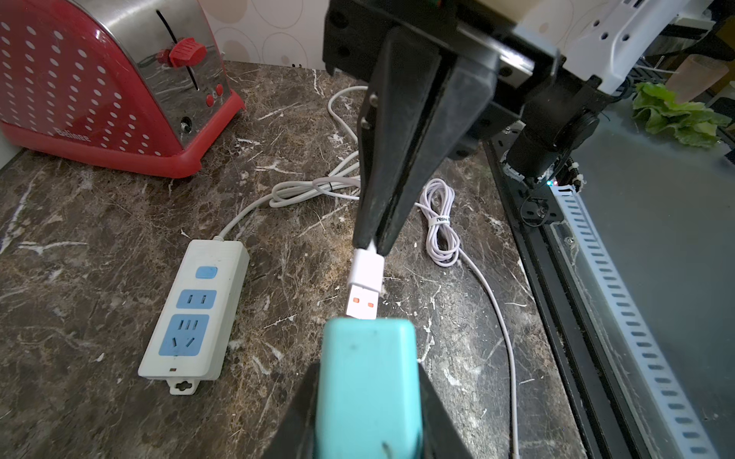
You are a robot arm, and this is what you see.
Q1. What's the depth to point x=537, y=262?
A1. About 34.6 cm.

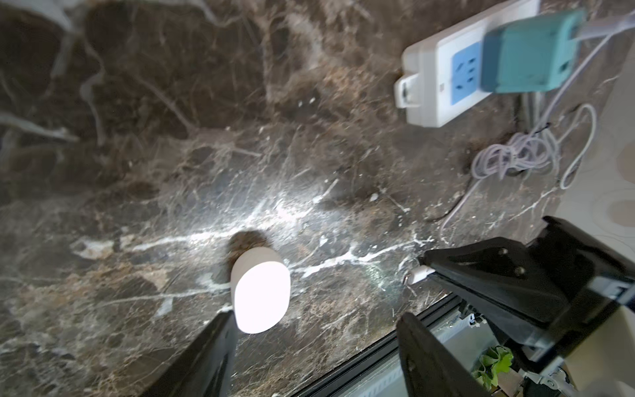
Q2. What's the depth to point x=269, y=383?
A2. About 23.3 cm.

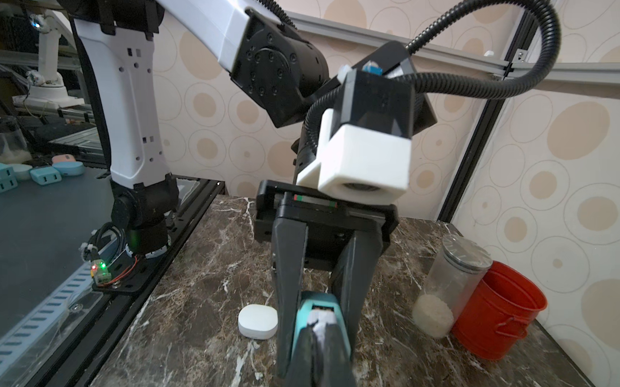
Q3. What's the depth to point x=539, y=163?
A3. About 52.5 cm.

